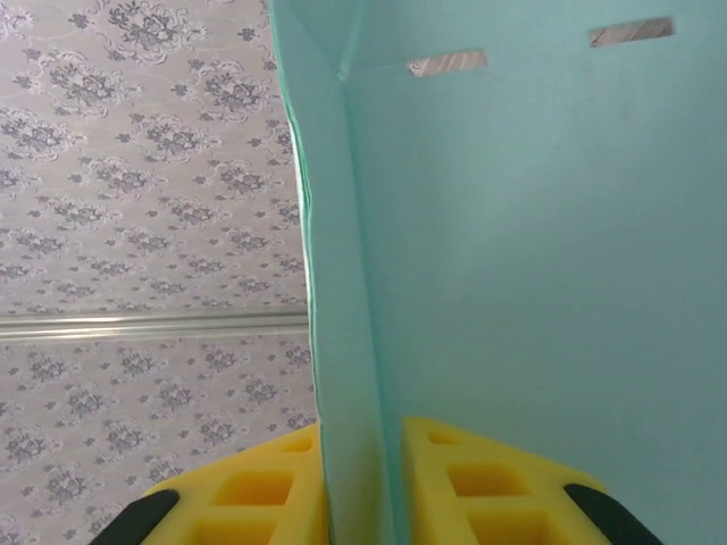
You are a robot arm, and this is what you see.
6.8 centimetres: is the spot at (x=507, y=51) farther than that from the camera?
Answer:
Yes.
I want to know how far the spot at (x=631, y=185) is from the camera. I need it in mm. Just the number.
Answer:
102
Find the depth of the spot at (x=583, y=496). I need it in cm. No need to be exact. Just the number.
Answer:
6
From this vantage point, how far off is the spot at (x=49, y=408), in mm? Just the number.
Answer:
652
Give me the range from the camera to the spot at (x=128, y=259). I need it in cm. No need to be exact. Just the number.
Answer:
61
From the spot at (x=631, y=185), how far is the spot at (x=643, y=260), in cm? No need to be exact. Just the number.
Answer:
2
